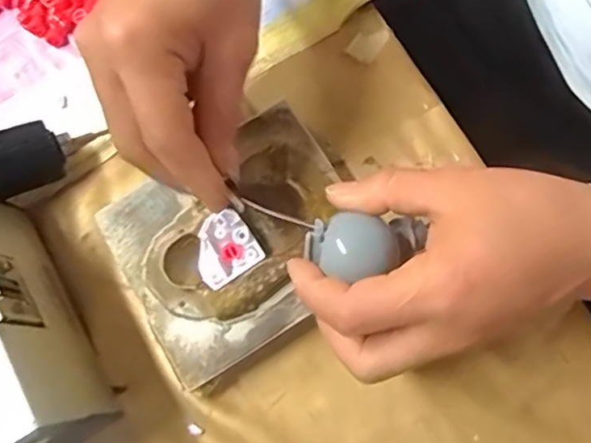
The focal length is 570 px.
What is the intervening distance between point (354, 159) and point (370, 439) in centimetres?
14.5

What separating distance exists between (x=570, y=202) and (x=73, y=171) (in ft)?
0.860

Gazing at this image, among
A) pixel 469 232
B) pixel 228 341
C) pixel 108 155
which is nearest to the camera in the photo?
pixel 469 232

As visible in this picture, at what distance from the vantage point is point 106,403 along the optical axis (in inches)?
11.64

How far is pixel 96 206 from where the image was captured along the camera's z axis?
323mm

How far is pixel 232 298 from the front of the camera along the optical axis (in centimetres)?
27.1

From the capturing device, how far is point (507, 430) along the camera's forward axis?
26.6 centimetres

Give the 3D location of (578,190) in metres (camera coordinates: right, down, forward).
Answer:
(0.109, -0.012, 0.211)

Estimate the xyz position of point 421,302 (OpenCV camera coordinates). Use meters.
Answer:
(0.044, 0.028, 0.196)

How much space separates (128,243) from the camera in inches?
11.52

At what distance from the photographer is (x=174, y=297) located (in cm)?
28.0

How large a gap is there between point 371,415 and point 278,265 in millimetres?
89

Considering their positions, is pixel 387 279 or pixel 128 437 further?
pixel 128 437

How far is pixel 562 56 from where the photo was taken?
0.348 metres

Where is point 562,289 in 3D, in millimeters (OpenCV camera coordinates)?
(99, 25, 205)

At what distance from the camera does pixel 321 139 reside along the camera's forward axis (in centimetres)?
31.4

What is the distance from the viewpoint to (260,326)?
27.4 centimetres

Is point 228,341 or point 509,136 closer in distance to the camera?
point 228,341

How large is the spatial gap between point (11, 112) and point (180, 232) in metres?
0.146

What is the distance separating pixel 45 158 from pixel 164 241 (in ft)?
0.276

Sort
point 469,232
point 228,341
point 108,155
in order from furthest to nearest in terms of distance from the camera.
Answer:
point 108,155
point 228,341
point 469,232

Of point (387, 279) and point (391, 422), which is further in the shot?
point (391, 422)

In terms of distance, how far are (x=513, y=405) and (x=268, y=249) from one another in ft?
0.467
